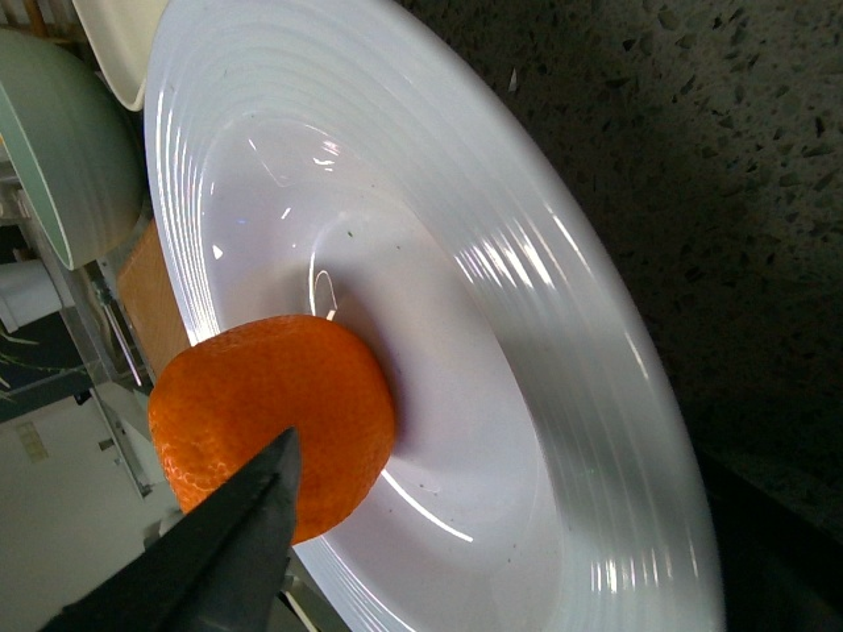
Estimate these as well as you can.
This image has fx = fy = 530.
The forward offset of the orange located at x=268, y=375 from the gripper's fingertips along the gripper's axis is 40 mm.
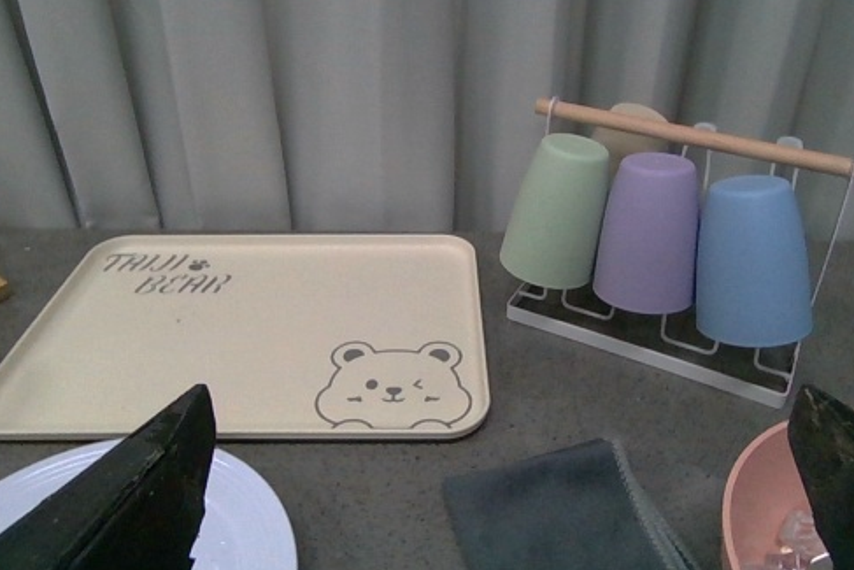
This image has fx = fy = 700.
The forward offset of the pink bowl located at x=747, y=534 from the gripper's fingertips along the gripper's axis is 174 mm.
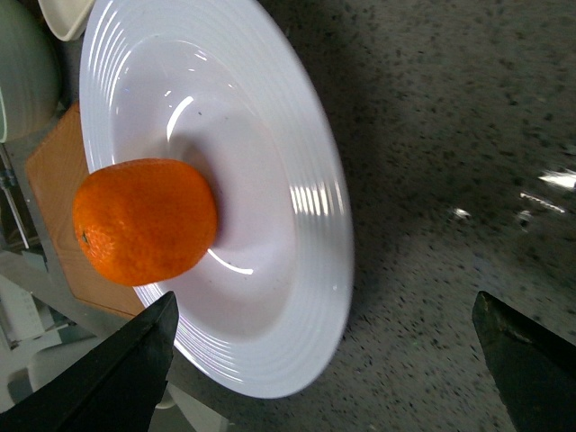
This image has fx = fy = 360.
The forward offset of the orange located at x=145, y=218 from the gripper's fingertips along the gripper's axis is 72 mm.
